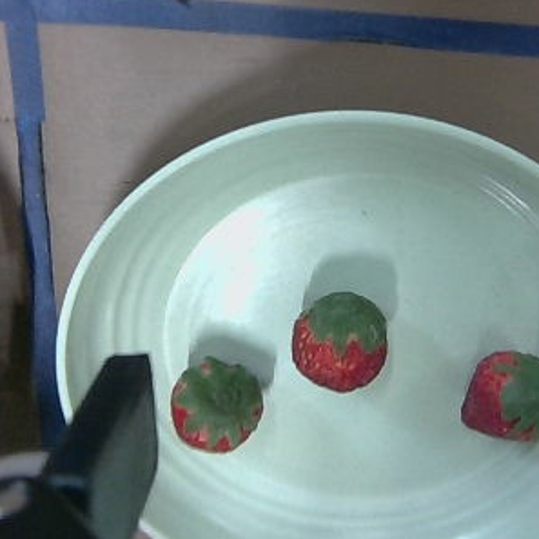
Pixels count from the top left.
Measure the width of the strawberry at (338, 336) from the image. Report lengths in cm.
3.0 centimetres

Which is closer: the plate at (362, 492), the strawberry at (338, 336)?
The strawberry

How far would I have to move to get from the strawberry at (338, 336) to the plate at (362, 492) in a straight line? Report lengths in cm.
9.1 centimetres

